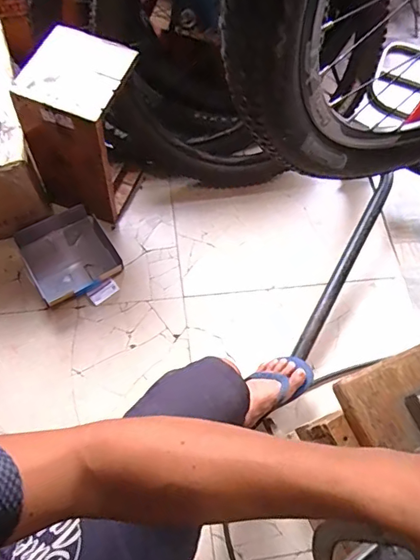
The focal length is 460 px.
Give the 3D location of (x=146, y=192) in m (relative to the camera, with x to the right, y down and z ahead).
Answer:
(-0.176, -0.241, 1.278)

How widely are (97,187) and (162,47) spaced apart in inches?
16.33

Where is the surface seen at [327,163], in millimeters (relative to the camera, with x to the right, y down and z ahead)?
(127, -126, 505)

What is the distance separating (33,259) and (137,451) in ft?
3.14

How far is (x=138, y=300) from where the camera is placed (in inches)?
45.67

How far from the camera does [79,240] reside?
3.938ft

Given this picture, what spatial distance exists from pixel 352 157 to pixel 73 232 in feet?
2.76

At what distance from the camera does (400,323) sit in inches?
46.30

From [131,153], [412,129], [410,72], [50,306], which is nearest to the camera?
[412,129]

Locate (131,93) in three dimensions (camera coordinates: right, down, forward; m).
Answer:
(-0.194, -0.459, 1.139)

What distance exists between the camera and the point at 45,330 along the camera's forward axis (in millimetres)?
1088

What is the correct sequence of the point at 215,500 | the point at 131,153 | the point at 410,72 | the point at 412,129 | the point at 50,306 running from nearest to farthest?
1. the point at 215,500
2. the point at 412,129
3. the point at 50,306
4. the point at 131,153
5. the point at 410,72

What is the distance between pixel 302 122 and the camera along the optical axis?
1.390ft

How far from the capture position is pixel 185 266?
1.21 meters

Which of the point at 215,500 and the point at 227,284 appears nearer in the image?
the point at 215,500

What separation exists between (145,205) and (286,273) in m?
0.43

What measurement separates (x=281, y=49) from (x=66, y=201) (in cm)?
94.5

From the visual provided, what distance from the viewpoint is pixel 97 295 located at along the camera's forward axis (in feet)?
3.77

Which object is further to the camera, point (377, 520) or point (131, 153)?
point (131, 153)

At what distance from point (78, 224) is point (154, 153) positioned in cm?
28.9

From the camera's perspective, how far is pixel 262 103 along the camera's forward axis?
353 millimetres

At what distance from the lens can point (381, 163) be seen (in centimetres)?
60.0

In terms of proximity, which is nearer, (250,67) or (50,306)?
(250,67)
